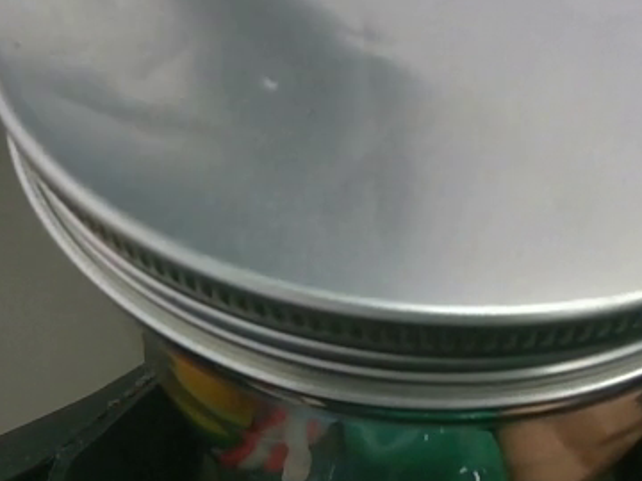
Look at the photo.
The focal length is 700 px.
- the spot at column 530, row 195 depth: 0.056 meters.
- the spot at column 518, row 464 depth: 0.080 meters.
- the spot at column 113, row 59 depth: 0.067 meters.
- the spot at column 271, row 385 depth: 0.068 meters.
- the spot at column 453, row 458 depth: 0.077 meters.
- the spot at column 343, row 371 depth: 0.063 meters.
